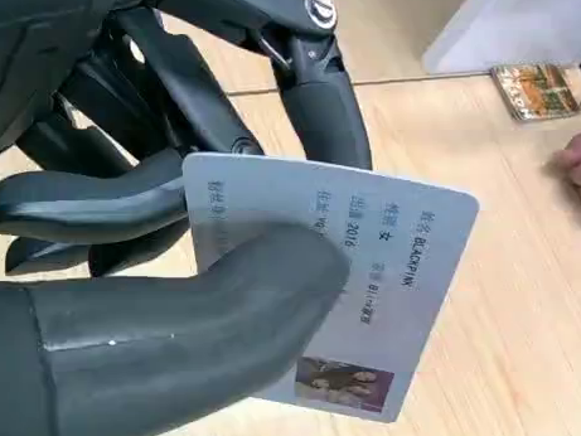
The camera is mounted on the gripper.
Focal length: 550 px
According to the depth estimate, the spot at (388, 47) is 0.441 meters from the camera.
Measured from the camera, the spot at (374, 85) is 0.415 meters away.
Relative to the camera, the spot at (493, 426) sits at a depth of 0.317 meters.
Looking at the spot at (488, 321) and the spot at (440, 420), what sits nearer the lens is the spot at (440, 420).
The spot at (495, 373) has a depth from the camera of 0.336 meters.
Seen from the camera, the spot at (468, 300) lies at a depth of 0.354 meters.
